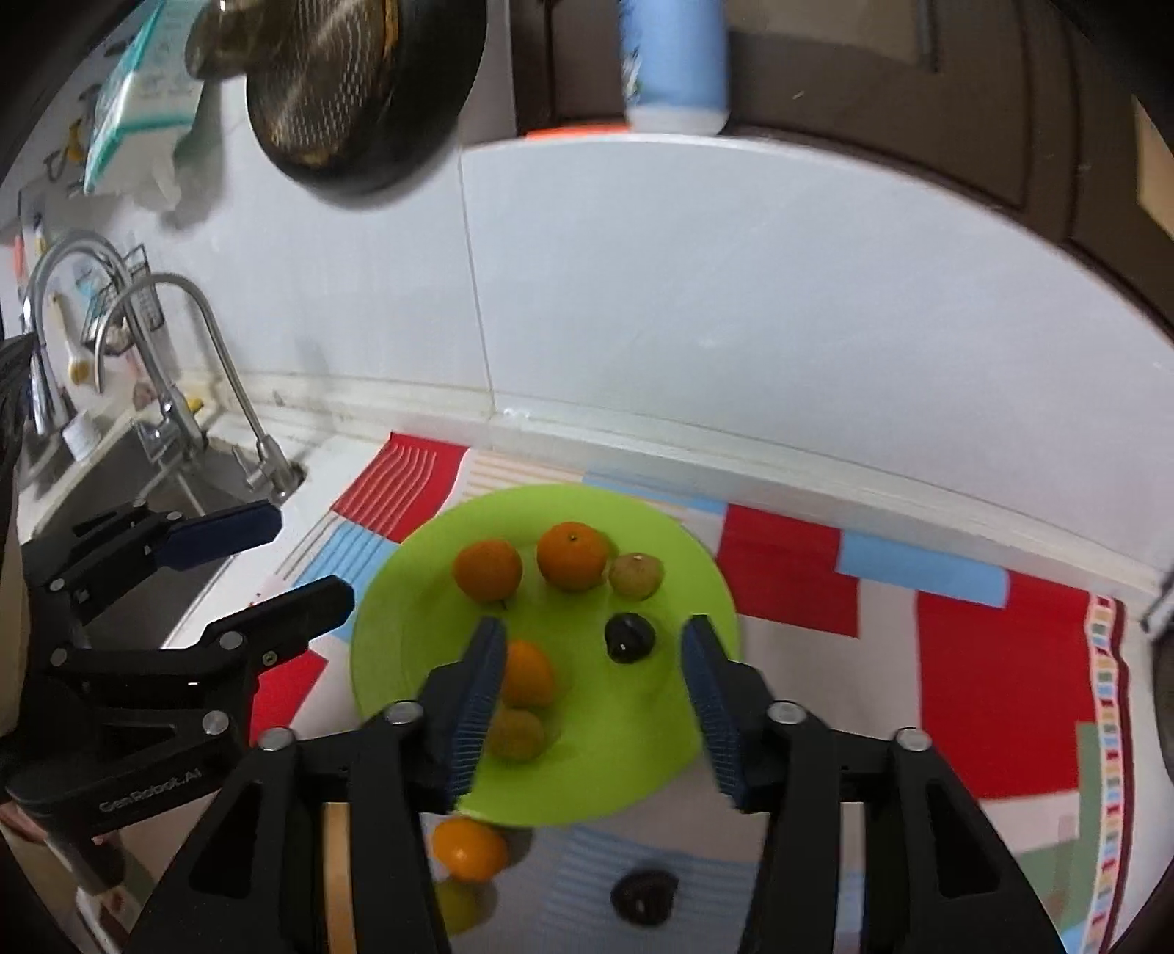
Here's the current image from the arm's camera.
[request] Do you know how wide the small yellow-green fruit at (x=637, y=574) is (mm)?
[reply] Roughly 32 mm.
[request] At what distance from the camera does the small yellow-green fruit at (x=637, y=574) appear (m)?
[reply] Roughly 0.250 m.
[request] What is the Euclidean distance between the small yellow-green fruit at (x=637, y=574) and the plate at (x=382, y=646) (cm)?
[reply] Roughly 15.1 cm.
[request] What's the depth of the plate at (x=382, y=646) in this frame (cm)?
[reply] Roughly 22.8 cm.
